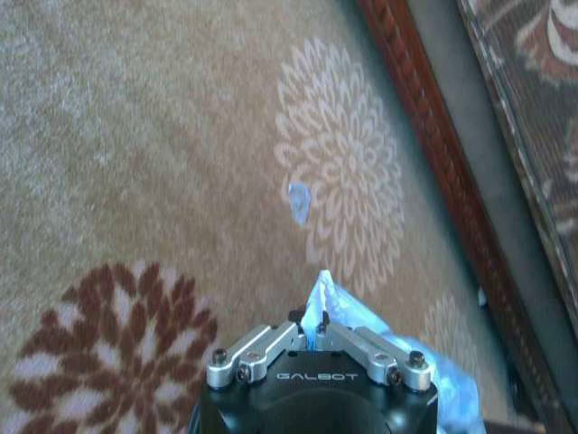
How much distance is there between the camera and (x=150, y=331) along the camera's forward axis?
34.4 centimetres

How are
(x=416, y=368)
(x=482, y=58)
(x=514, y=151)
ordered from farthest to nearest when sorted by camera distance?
(x=514, y=151)
(x=482, y=58)
(x=416, y=368)

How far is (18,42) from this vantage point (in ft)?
0.99

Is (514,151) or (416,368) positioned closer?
(416,368)

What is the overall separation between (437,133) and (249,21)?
0.46 metres

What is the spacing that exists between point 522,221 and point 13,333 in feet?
3.04

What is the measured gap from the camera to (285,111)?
541 millimetres

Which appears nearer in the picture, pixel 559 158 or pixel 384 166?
pixel 559 158

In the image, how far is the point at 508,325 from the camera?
899mm

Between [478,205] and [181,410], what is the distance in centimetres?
74.5

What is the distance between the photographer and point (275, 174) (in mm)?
503

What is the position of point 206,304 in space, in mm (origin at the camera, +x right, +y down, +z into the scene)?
(-115, 84, 393)

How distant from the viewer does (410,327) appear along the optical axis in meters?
0.72

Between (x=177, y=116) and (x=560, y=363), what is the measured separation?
3.939 ft

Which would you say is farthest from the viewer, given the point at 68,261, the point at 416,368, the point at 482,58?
the point at 482,58

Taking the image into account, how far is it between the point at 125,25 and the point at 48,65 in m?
0.10

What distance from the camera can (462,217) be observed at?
76.7cm

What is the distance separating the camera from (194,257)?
0.39m

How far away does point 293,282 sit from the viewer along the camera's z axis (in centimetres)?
49.7

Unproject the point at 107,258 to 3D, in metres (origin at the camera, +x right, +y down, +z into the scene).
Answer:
(-0.206, 0.032, 0.325)

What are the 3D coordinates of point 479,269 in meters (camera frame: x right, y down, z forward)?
(0.527, 0.106, 0.829)

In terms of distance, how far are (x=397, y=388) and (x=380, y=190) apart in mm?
628

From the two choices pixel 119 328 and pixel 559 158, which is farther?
pixel 559 158
